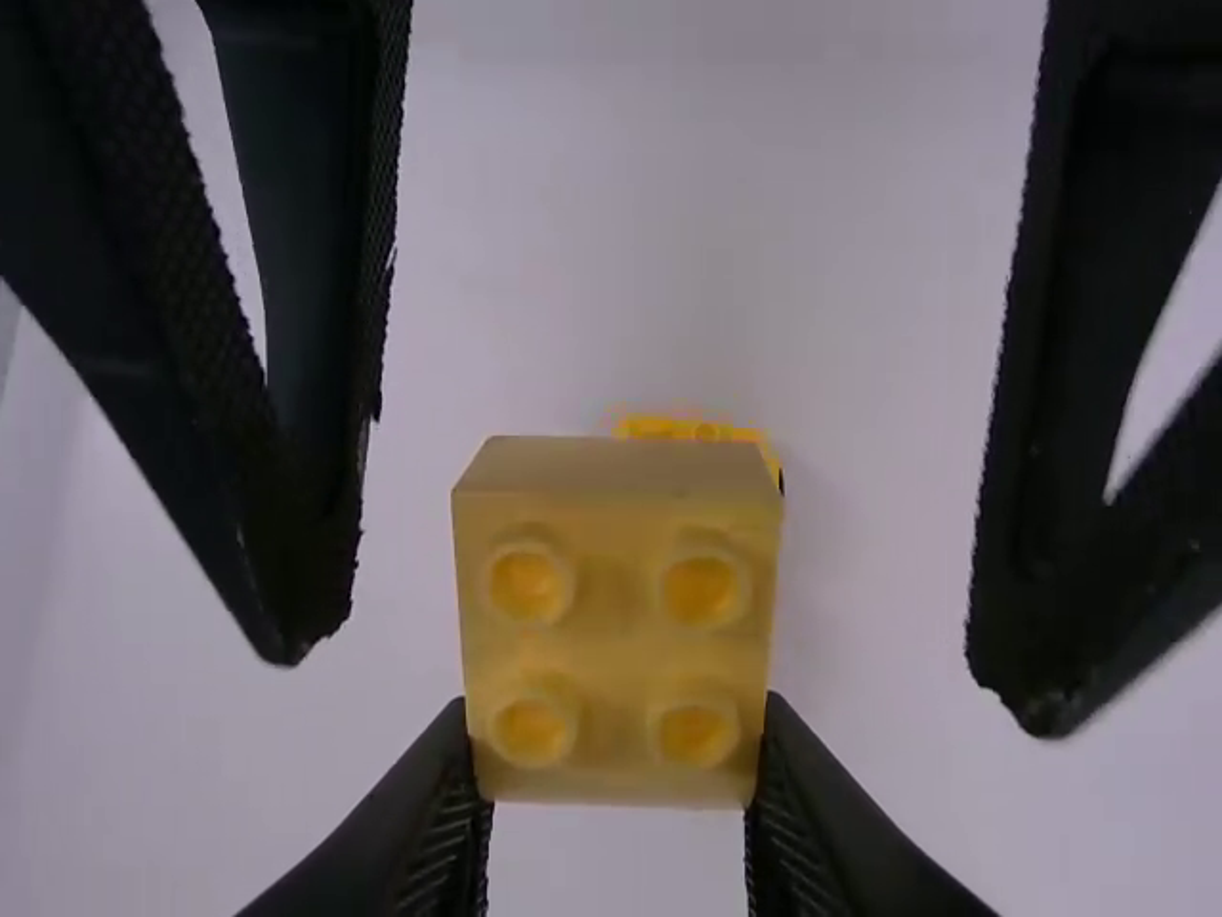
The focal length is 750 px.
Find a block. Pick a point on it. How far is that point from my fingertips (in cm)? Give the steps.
Where the fingertips would meet: at (618, 741), depth ≈ 9.5 cm
Block: at (617, 558), depth ≈ 7.3 cm
Forward = object depth - fingertip depth = 7.3 - 9.5 = -2.2 cm
Right of the fingertips ≈ 0.0 cm
Down from the fingertips ≈ -2.6 cm
Straight-line distance = sqrt(forward^2 + right^2 + down^2) = sqrt((-2.2)^2 + 0.0^2 + (-2.6)^2) = 3.4 cm
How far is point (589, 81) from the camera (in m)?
0.273
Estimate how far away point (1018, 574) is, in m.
0.067
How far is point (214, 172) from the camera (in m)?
0.276
